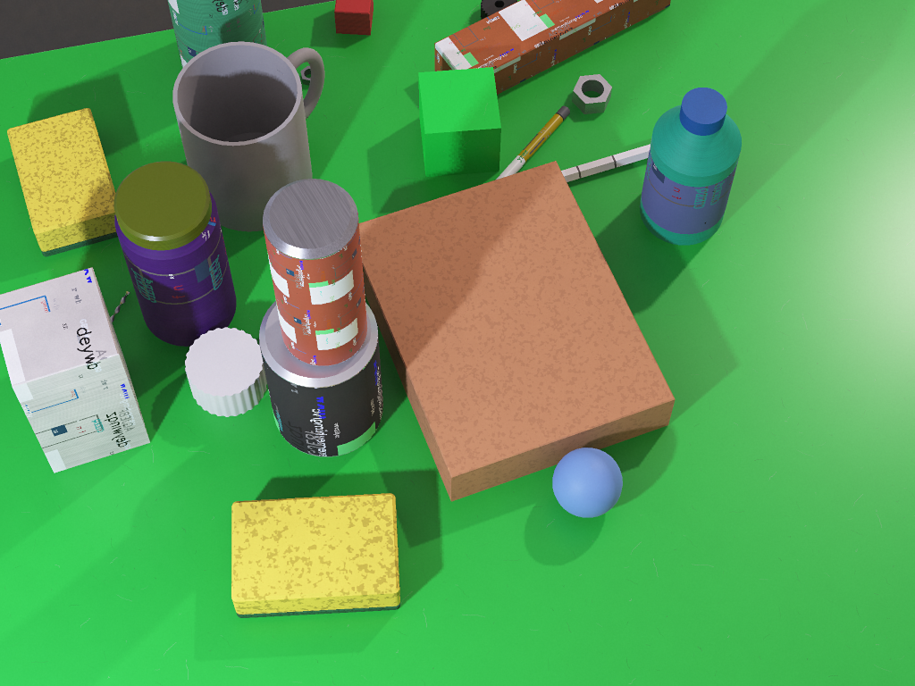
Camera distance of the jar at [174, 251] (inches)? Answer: about 42.4 inches
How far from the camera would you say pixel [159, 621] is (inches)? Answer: about 42.9 inches
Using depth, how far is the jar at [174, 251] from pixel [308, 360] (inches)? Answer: about 4.5 inches
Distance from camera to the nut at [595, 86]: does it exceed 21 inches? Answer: yes
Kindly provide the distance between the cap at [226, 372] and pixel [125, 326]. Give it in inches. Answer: about 3.8 inches
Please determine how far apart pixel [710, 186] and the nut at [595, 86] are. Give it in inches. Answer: about 6.5 inches
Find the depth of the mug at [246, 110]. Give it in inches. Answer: about 48.9 inches
